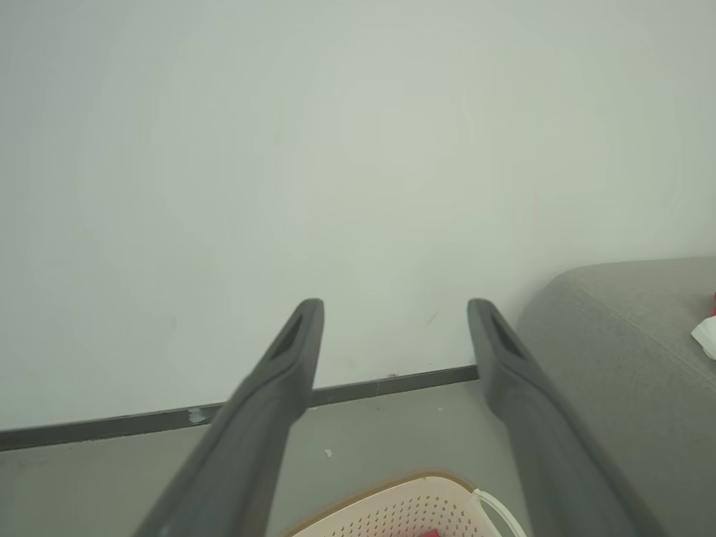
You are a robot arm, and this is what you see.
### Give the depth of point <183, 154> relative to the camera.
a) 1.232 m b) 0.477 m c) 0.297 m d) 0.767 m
b)

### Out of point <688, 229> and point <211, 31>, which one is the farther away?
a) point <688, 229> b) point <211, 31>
a)

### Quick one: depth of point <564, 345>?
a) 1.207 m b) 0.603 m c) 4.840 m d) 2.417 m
b)

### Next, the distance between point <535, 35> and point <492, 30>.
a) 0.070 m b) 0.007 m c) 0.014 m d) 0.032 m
a)

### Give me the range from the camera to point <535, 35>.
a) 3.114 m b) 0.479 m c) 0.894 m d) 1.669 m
b)

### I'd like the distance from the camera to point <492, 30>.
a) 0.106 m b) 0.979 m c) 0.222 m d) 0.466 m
d)

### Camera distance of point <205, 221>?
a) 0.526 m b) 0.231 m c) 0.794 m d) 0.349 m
a)

